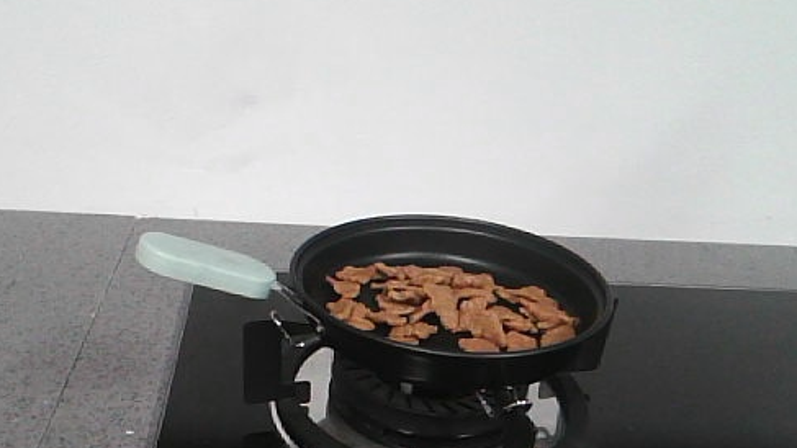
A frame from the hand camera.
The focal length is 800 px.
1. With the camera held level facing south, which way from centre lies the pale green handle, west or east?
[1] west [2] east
2
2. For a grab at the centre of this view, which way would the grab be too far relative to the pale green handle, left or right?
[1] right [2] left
1
